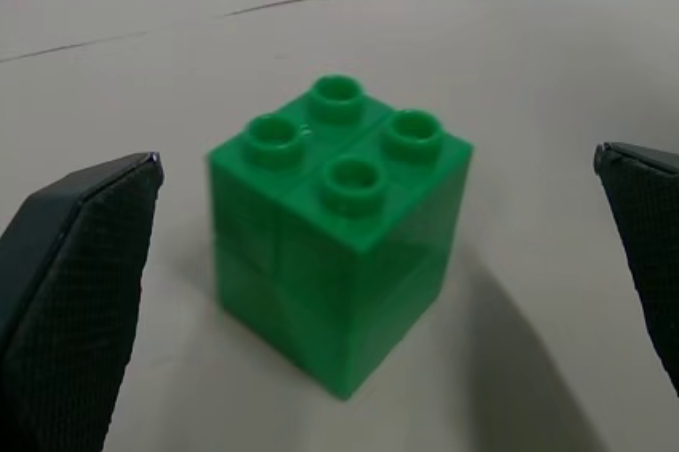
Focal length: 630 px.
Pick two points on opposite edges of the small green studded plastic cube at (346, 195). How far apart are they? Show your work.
True span ~ 5.0 cm
Edges: (244, 324), (413, 111)
Span in pixels = sqrt((413 - 244)**2 + (324 - 111)**2) = 272 px
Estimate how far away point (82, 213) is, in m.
0.074
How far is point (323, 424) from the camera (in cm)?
10.0
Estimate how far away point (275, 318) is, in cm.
10.7
